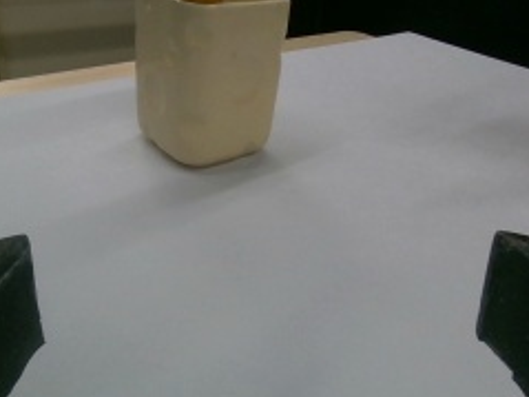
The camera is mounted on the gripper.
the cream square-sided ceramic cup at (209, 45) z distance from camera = 28.1 cm
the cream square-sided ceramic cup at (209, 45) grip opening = 9.7 cm
